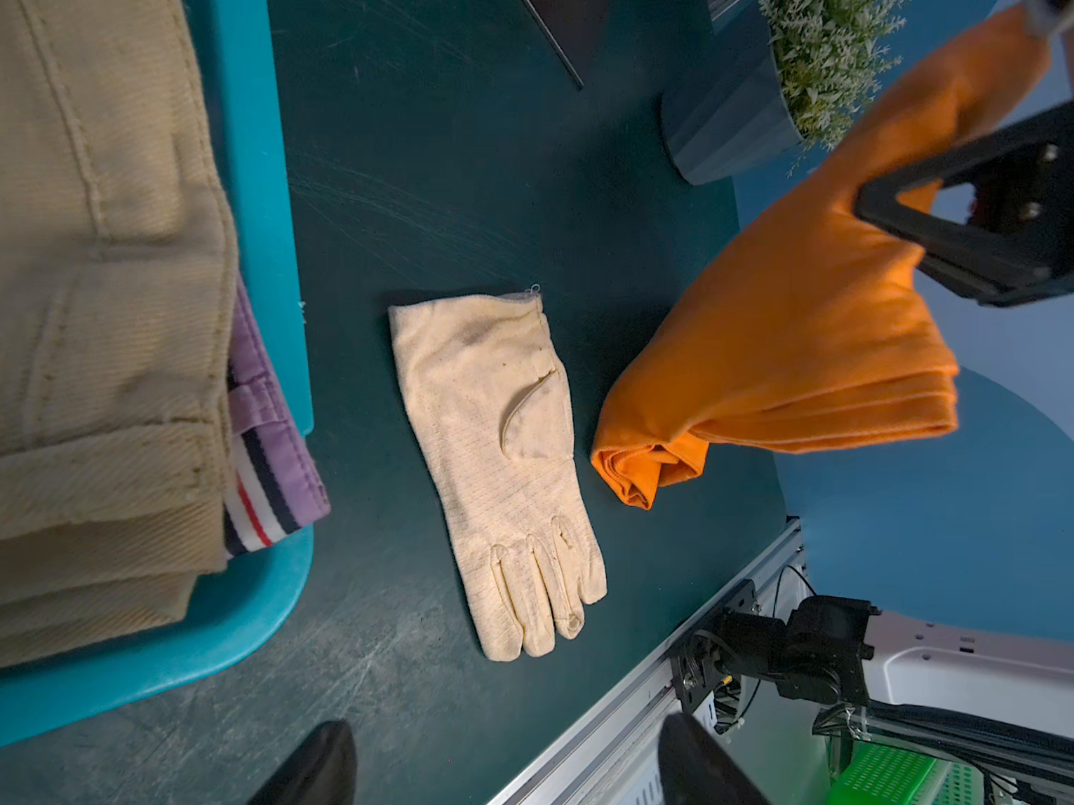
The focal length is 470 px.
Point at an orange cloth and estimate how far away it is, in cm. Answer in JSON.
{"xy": [797, 357], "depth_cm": 26.2}
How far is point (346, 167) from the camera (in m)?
0.269
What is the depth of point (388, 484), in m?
0.278
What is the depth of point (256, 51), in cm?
15.0
